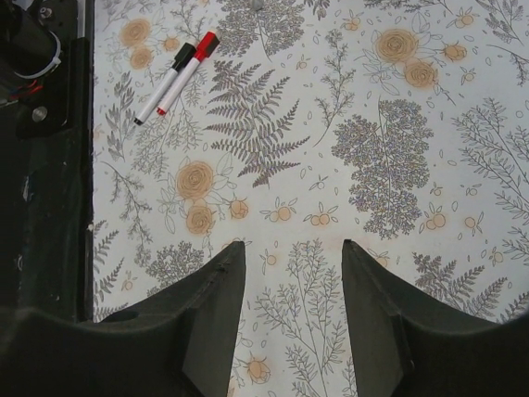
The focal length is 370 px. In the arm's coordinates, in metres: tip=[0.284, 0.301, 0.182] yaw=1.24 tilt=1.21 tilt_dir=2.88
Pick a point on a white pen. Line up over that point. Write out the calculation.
White pen: pixel (186, 53)
Spot straight below the gripper: (330, 289)
Error right in the image ≈ -0.146 m
Error up in the image ≈ 0.248 m
Image right, in the arm's axes = (cos(yaw), sin(yaw)) = (cos(1.24), sin(1.24)) = (0.325, 0.946)
Image up, in the arm's axes = (-sin(yaw), cos(yaw)) = (-0.946, 0.325)
Move = error right × image right + error up × image up = -0.146 × (0.325, 0.946) + 0.248 × (-0.946, 0.325) = (-0.282, -0.058) m
Goal = tip + move = (0.284, 0.301) + (-0.282, -0.058) = (0.002, 0.243) m
Length of the move = √((-0.282)² + (-0.058)²) = 0.288 m
Lined up already (within 0.02 m)? 0.288 ≥ 0.02, so no
